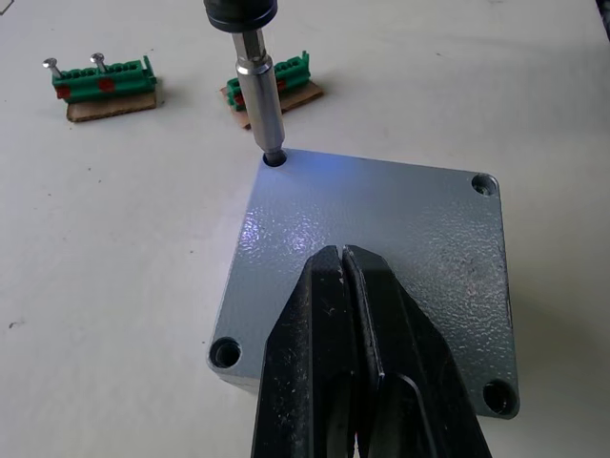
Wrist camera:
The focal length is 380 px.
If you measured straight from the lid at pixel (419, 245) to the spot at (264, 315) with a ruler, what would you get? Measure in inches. 2 inches
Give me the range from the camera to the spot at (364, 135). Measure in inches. 8 inches
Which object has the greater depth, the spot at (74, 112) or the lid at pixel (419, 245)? the spot at (74, 112)
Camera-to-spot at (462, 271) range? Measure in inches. 4 inches
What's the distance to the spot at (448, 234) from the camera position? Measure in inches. 4 inches
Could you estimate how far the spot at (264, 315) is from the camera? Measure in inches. 4 inches
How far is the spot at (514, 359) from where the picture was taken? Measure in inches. 4 inches
